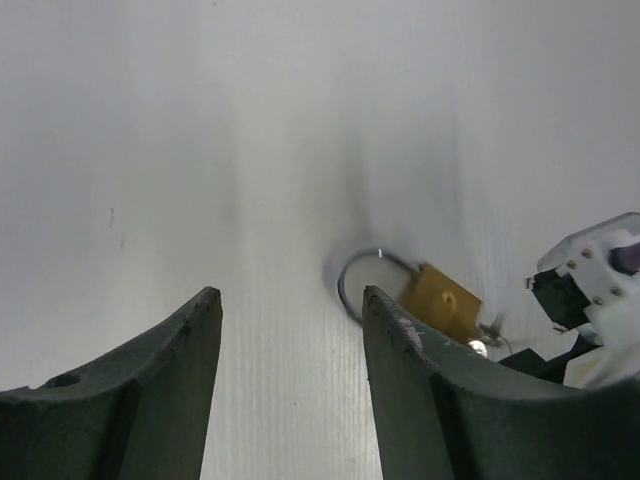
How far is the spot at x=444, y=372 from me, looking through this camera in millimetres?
The spot at x=444, y=372 lies at roughly 80 mm from the camera.
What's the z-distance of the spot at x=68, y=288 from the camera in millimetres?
The camera depth at the spot at x=68, y=288 is 265 mm.
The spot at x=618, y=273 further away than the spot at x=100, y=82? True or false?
false
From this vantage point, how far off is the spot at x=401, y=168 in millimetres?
The spot at x=401, y=168 has a depth from the camera of 299 mm.
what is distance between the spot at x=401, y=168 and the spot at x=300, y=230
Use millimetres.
Straight-line distance, the spot at x=401, y=168 to the spot at x=300, y=230: 81 mm.
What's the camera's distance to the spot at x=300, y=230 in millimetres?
The distance from the camera to the spot at x=300, y=230 is 288 mm.
